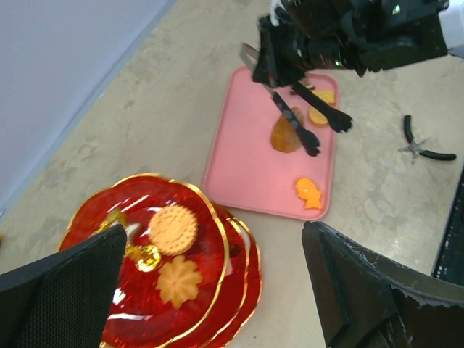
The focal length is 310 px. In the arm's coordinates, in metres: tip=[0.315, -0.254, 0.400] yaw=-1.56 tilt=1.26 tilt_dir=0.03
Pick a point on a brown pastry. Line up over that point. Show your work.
Brown pastry: at (286, 141)
Going straight down, the gripper lands at: (244, 281)
Offset right in the image: about 0.075 m
Offset up in the image: about 0.257 m
Image right, in the arm's axes = (cos(yaw), sin(yaw)) = (cos(-1.56), sin(-1.56)) = (0.011, -1.000)
Image up, in the arm's axes = (-sin(yaw), cos(yaw)) = (1.000, 0.011)
Move = offset right * image right + offset up * image up = 0.075 * (0.011, -1.000) + 0.257 * (1.000, 0.011) = (0.258, -0.072) m
Target = tip + move = (0.315, -0.254) + (0.258, -0.072) = (0.573, -0.326) m
Distance to move = sqrt(0.258^2 + (-0.072)^2) = 0.268 m
Lined up before moving (within 0.02 m)? 0.268 >= 0.02, so no
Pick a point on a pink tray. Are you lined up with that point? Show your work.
Pink tray: at (253, 173)
Going straight down, the gripper lands at: (244, 281)
Offset right in the image: about 0.013 m
Offset up in the image: about 0.202 m
Image right, in the arm's axes = (cos(yaw), sin(yaw)) = (cos(-1.56), sin(-1.56)) = (0.011, -1.000)
Image up, in the arm's axes = (-sin(yaw), cos(yaw)) = (1.000, 0.011)
Move = offset right * image right + offset up * image up = 0.013 * (0.011, -1.000) + 0.202 * (1.000, 0.011) = (0.202, -0.011) m
Target = tip + move = (0.315, -0.254) + (0.202, -0.011) = (0.517, -0.265) m
Distance to move = sqrt(0.202^2 + (-0.011)^2) = 0.202 m
Lined up (within 0.02 m)? 0.202 >= 0.02, so no
